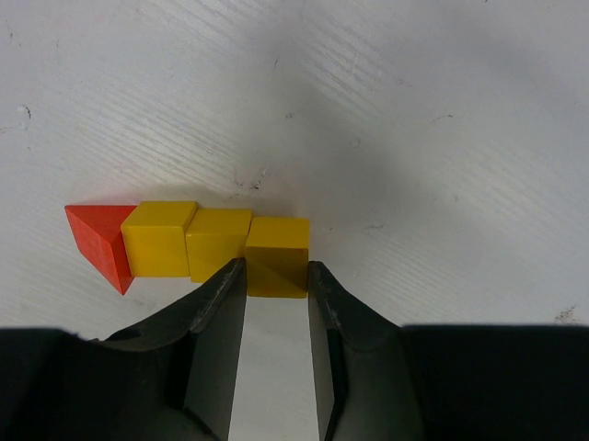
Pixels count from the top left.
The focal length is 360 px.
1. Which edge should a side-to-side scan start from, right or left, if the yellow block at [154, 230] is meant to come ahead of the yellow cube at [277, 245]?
Left
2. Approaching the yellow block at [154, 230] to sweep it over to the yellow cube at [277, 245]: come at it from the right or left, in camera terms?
Left
